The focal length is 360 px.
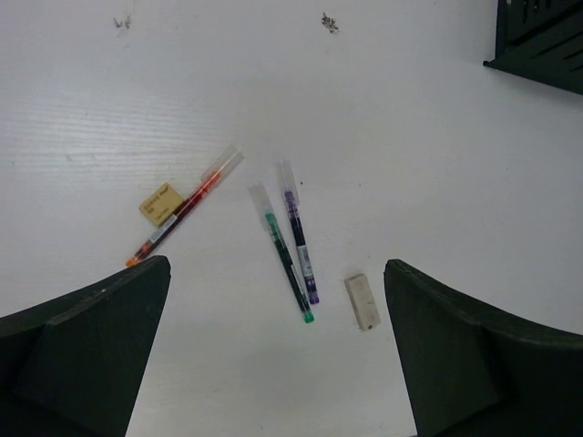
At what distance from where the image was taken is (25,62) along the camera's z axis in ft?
0.935

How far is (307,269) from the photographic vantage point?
1.109ft

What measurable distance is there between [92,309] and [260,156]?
0.261 m

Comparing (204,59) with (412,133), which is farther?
(412,133)

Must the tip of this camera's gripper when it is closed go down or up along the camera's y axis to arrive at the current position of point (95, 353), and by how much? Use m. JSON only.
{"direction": "down", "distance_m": 0.018}

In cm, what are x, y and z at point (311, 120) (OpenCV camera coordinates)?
(2.3, -10.3, 35.4)

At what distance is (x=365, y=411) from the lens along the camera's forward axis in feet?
1.178

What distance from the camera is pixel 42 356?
7.5cm

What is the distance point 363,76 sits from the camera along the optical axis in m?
0.373

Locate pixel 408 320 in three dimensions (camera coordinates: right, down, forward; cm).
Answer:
(4.1, 3.3, 11.9)

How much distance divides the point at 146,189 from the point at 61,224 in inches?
2.82

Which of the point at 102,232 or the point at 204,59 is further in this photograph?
the point at 204,59

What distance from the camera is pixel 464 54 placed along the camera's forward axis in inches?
16.26

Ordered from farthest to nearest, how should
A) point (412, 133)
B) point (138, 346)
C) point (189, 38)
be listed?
point (412, 133) > point (189, 38) > point (138, 346)

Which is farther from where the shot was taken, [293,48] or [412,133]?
[412,133]

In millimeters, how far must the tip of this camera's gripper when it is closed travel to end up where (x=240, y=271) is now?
185

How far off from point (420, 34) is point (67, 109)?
0.367m

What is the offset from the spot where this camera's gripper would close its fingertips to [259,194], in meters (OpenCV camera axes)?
(-0.021, -0.045, 0.186)

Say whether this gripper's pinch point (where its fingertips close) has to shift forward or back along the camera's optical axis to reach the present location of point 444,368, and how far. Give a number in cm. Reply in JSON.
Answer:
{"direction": "back", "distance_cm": 5.7}

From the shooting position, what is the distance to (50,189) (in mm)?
287

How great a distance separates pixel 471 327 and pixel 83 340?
0.094 metres

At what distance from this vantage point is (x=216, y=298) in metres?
0.321

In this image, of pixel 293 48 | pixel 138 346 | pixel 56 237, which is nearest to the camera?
pixel 138 346

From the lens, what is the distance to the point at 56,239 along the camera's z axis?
0.286 metres

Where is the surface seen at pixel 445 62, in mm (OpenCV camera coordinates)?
(181, -186, 405)

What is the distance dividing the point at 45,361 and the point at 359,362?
1.078 ft

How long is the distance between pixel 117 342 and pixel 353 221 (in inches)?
11.21
